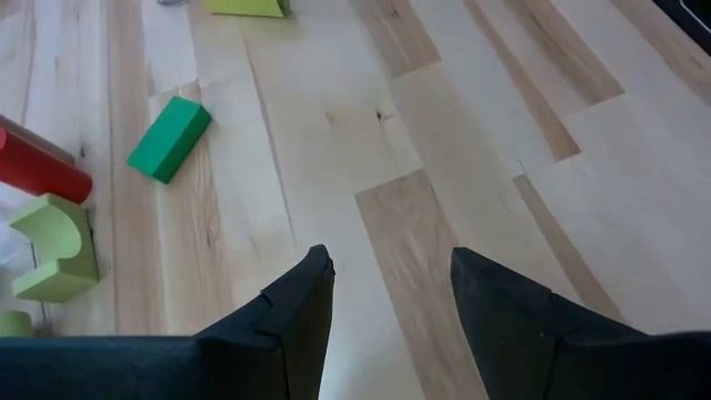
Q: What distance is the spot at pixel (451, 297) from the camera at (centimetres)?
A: Somewhere near 19.0 centimetres.
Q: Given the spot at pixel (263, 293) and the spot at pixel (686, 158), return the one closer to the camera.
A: That would be the spot at pixel (263, 293).
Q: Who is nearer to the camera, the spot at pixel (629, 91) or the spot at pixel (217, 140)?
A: Looks like the spot at pixel (629, 91).
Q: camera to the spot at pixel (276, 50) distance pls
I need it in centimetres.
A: The camera is 28.1 centimetres from the spot at pixel (276, 50).
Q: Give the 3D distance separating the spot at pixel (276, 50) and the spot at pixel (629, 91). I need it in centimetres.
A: Looks like 24.4 centimetres.
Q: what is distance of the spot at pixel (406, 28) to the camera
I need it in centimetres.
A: I'd estimate 26.6 centimetres.
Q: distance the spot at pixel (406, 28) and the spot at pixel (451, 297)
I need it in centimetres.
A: Close to 19.6 centimetres.
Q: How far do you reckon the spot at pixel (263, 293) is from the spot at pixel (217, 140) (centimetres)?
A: Approximately 21.1 centimetres.
